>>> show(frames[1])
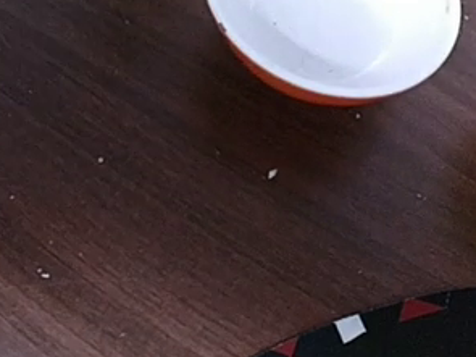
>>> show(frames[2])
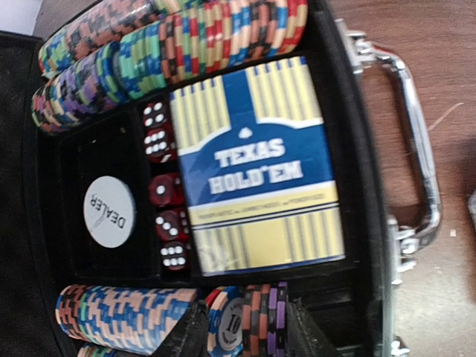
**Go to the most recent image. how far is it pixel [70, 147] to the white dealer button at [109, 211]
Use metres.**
0.060 metres

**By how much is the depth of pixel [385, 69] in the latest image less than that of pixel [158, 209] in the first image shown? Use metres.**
0.129 metres

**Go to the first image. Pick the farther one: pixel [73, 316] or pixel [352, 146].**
pixel [352, 146]

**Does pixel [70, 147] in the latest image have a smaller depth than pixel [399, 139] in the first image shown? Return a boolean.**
true

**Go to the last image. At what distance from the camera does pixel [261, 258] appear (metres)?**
0.106 metres

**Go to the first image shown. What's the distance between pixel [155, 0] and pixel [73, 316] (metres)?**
0.162 metres

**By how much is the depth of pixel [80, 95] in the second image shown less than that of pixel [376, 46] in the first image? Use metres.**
0.139 metres

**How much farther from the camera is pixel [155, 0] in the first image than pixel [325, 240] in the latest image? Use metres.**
0.176 metres

